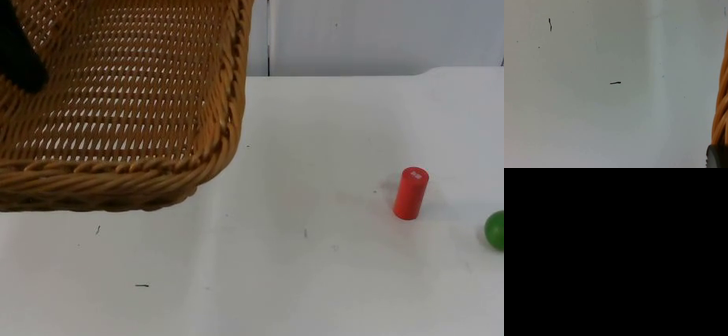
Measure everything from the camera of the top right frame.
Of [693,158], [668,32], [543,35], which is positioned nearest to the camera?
[543,35]

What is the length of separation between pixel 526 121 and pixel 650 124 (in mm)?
157

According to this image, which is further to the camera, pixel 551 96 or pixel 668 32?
pixel 668 32

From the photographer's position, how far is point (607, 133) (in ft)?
1.170

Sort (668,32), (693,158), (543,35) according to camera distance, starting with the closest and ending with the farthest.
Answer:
(543,35)
(668,32)
(693,158)

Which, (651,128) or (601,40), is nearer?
(601,40)

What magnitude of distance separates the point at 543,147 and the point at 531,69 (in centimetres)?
9.0

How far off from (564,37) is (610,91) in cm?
8.5

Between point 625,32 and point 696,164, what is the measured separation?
0.736 ft

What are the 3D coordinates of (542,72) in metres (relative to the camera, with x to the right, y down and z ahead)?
(-0.081, -0.013, 0.316)

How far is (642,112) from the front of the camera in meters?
0.371

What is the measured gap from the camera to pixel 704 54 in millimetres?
394

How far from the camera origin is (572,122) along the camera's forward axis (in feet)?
1.108

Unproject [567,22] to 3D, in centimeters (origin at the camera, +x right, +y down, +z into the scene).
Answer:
(-5.3, -6.8, 31.8)

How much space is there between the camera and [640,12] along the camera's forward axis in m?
0.348

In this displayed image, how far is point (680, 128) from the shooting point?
39.8cm

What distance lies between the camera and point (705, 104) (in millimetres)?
408

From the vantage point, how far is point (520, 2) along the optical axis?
0.976 feet

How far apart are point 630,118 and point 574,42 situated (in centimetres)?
11.9

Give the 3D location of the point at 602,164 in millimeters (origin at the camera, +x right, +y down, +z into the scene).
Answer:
(-17, 102, 361)

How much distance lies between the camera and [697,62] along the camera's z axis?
39.1 cm

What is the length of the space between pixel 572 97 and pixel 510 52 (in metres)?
0.083

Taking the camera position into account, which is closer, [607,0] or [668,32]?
[607,0]
